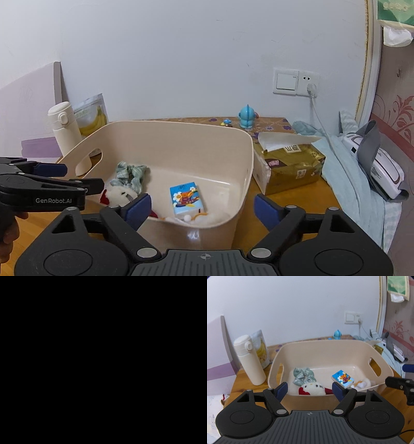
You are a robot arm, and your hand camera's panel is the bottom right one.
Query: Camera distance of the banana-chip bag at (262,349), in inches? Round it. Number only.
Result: 15
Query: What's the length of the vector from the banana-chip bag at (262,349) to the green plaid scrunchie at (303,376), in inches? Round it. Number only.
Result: 8
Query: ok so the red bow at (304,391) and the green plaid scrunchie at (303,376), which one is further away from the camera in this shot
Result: green plaid scrunchie
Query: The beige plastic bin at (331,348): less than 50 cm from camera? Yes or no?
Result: yes
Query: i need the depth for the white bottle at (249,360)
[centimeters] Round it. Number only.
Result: 25
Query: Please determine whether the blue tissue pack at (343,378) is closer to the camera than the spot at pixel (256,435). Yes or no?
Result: no
